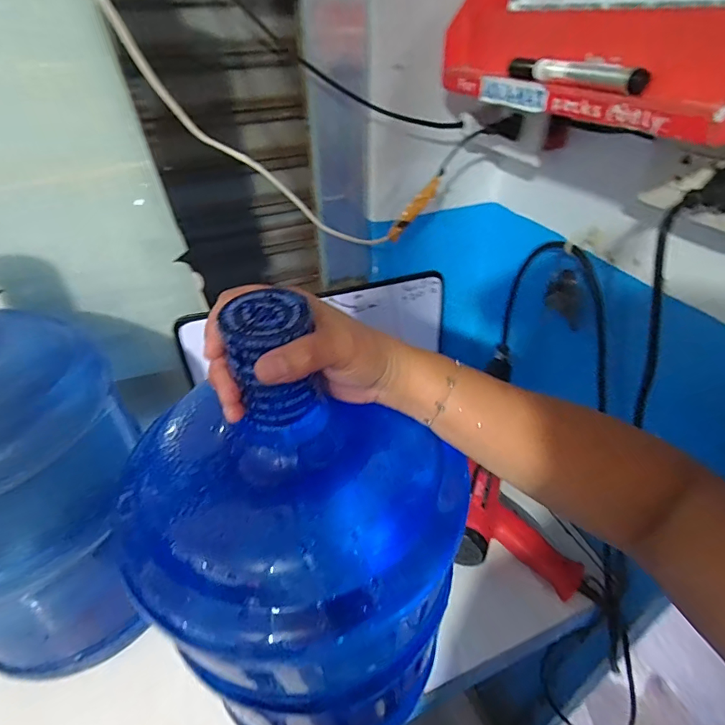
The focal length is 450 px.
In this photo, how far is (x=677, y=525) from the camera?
26.2 cm

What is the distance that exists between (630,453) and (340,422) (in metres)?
0.192

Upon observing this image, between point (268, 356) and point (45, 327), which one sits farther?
point (45, 327)

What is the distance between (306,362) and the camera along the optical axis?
0.238 meters

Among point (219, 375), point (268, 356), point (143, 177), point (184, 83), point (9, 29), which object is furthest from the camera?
point (184, 83)

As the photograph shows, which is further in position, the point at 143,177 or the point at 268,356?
the point at 143,177

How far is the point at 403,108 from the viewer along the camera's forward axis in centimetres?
53.0

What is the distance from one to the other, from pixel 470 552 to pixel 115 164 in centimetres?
62.0

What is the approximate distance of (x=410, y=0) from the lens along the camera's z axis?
1.563 feet

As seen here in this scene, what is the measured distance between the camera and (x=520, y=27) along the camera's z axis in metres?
0.415

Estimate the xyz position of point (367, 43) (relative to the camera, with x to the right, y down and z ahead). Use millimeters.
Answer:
(6, -344, 487)

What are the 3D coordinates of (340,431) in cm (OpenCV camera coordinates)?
(-1.5, 4.8, 31.6)

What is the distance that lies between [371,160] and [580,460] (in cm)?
43.4

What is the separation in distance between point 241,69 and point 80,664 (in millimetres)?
799

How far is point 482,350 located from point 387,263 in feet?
0.819

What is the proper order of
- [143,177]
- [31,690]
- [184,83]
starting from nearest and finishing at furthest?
[143,177], [31,690], [184,83]

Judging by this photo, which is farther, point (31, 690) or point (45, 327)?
point (31, 690)

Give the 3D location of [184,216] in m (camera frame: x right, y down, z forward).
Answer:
(-0.332, -0.273, 0.845)

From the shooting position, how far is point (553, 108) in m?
0.356

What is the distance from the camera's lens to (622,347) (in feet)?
1.647

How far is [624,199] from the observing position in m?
0.462

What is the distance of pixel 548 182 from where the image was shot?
55.6cm

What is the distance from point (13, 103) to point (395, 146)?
1.276ft
